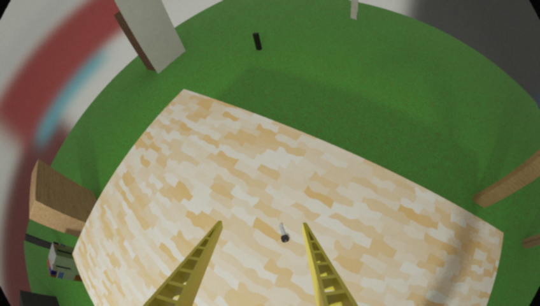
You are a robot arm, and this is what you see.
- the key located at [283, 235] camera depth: 41 cm
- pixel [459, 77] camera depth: 138 cm
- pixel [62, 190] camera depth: 85 cm
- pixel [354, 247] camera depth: 37 cm
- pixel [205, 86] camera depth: 179 cm
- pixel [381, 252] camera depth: 35 cm
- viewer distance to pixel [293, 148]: 53 cm
